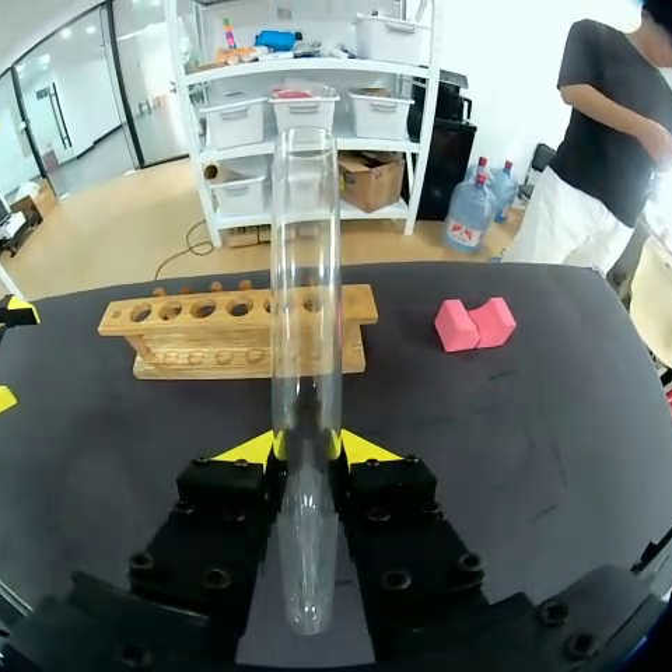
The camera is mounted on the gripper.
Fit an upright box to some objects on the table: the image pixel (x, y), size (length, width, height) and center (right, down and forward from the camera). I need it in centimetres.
1. pink block: [455, 328], [5.2, 3.0, 3.9], [12.5, -0.4, 29.8] cm

